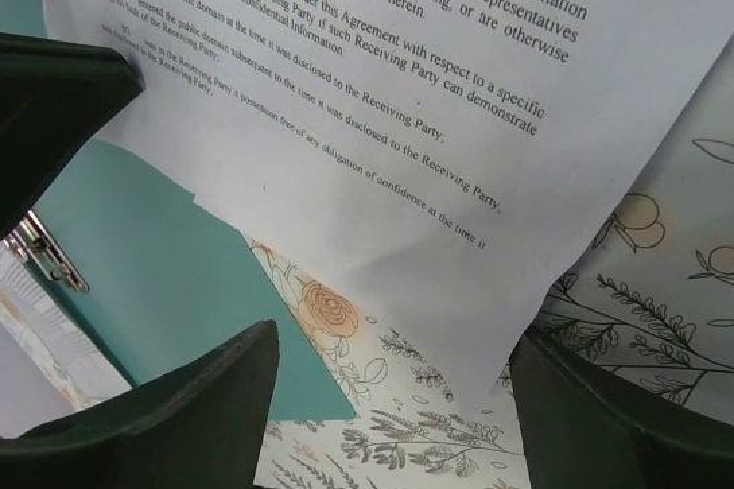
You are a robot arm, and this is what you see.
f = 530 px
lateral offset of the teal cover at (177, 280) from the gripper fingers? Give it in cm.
11.1 cm left.

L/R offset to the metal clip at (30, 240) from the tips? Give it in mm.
250 mm left.

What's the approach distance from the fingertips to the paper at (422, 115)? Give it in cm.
About 3.1 cm.

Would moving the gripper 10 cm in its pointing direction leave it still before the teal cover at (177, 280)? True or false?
False.

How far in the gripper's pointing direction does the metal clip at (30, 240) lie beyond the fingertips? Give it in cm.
About 16.1 cm.

